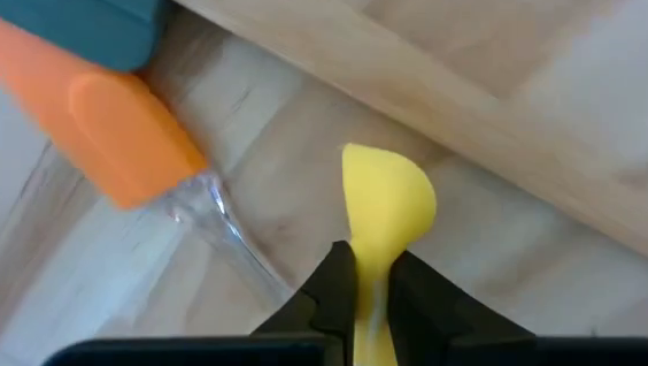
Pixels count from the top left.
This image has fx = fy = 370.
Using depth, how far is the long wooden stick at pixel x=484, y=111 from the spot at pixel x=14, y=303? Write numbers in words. seventeen centimetres
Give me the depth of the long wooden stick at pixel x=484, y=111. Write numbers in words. ten centimetres
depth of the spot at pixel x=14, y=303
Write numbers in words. fourteen centimetres
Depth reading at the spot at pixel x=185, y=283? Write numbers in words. thirteen centimetres
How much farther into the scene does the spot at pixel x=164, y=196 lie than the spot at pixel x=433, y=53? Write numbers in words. two centimetres
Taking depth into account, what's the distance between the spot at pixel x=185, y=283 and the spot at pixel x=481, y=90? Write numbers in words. eleven centimetres
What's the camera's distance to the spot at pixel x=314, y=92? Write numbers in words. ten centimetres
